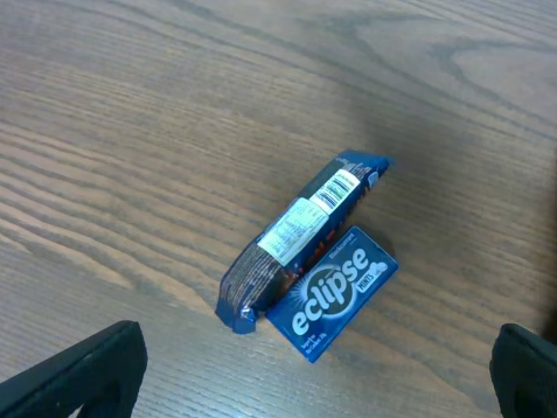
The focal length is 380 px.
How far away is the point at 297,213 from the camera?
233mm

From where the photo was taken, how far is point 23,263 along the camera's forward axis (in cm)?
26.3

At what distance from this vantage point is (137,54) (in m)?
0.317

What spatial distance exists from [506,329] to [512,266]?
0.592 ft

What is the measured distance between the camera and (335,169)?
242 mm

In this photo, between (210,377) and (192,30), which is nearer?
(210,377)

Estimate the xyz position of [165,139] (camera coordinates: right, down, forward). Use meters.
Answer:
(-0.082, -0.051, 0.287)

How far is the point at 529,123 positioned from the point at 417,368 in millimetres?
201

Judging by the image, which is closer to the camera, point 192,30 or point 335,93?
point 335,93

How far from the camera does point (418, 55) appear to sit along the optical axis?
0.978 ft

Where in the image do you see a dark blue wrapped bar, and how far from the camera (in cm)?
[296,238], 22.7 cm

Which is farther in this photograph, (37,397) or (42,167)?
(42,167)

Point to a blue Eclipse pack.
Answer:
(331, 291)

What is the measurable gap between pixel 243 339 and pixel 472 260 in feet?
0.511

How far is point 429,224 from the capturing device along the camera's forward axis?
0.249 m

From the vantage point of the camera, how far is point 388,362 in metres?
0.222

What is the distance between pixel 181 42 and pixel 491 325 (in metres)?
0.311

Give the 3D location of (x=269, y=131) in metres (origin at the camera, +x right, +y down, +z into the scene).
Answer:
(-0.006, -0.057, 0.283)

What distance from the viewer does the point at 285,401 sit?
0.220 m
